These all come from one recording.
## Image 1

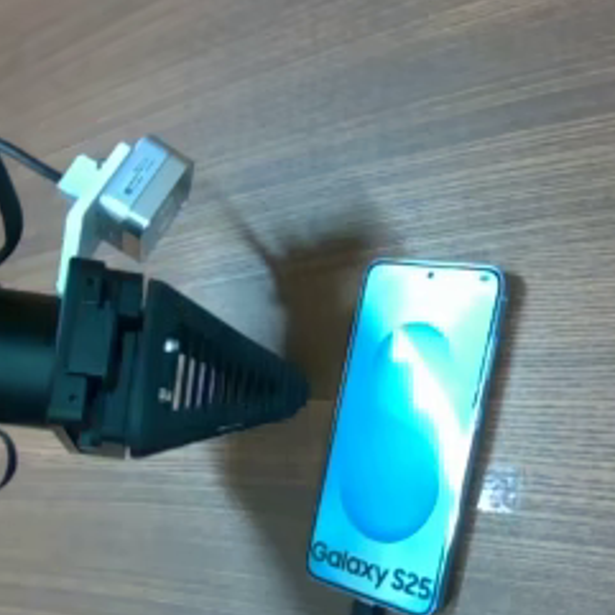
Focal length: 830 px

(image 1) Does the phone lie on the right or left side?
right
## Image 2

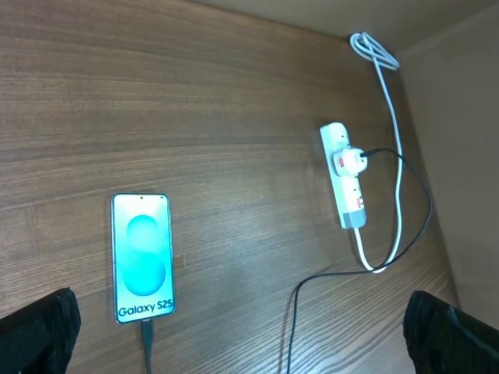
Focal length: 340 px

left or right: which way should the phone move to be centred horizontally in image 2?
right
